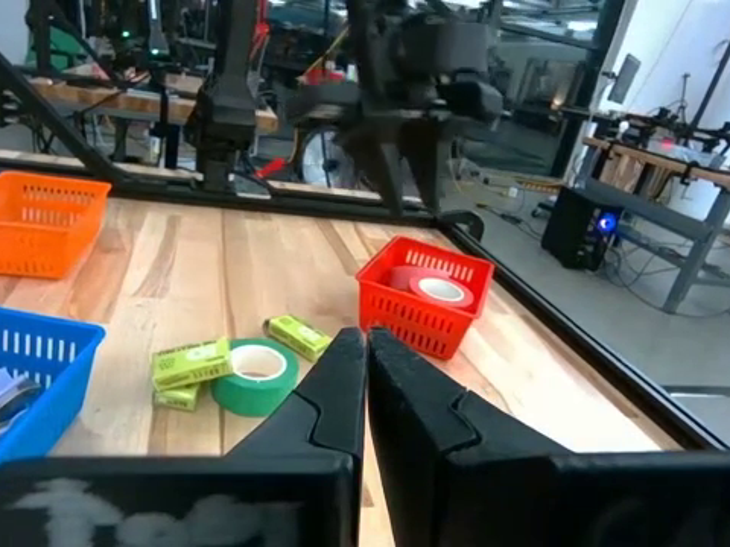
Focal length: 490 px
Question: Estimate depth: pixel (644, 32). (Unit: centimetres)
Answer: 366.0 centimetres.

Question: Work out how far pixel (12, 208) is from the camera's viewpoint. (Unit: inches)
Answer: 20.3 inches.

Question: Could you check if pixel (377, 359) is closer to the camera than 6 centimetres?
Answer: No.

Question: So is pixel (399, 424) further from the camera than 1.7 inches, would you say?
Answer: Yes.

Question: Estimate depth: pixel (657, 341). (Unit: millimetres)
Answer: 2563 millimetres.

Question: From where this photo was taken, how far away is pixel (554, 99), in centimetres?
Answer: 403.8 centimetres.

